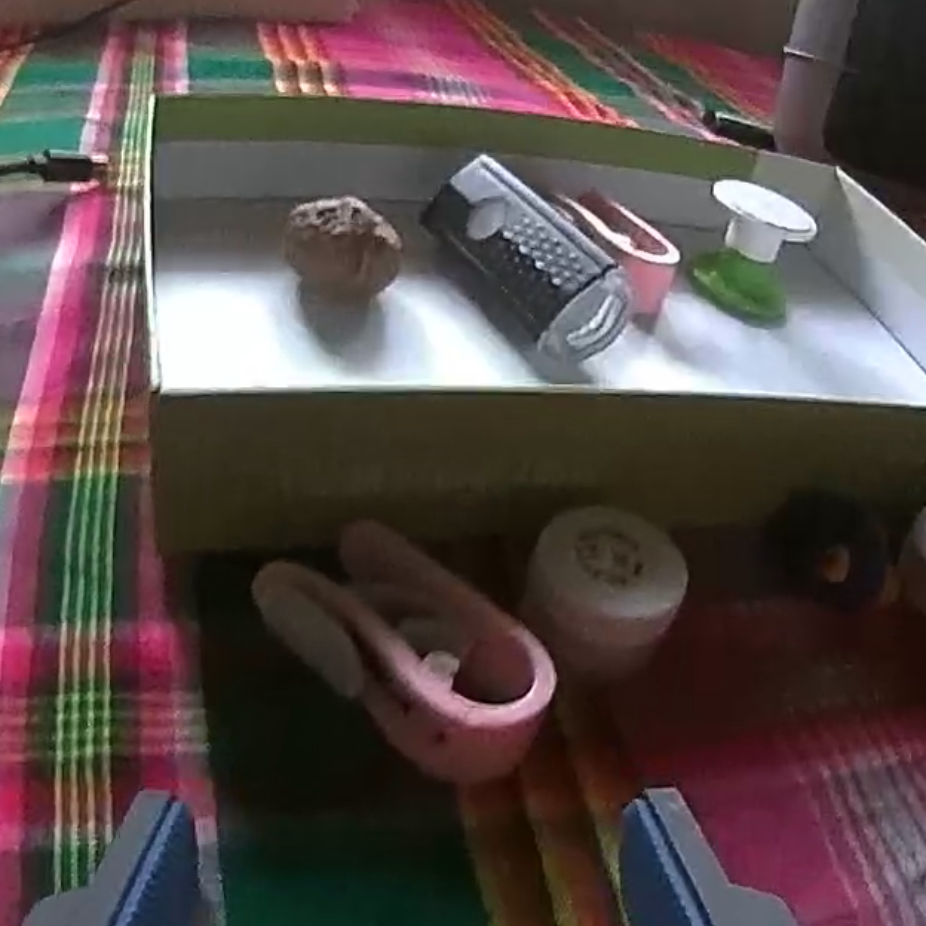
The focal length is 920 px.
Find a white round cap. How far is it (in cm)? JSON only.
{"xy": [609, 579], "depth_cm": 15.0}
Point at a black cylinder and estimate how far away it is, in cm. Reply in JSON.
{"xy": [527, 267], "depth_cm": 21.4}
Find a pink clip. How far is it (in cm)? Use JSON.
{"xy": [423, 646], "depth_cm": 14.0}
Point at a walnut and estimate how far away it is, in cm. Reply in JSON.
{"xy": [345, 245], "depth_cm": 20.7}
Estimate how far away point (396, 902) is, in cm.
12.6
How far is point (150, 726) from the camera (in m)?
0.139
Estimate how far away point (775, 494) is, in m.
0.184
